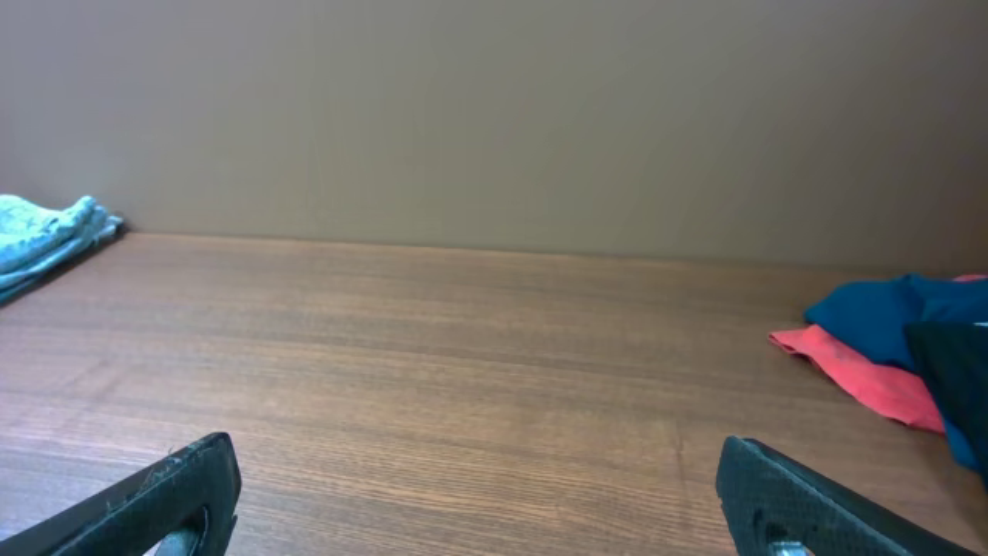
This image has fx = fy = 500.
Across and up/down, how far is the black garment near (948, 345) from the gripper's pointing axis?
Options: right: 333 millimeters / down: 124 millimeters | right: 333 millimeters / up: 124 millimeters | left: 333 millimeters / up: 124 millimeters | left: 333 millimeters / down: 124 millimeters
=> right: 333 millimeters / down: 124 millimeters
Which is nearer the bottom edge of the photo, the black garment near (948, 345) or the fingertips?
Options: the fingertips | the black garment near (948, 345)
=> the fingertips
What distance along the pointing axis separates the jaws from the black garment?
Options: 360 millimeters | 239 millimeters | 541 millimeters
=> 239 millimeters
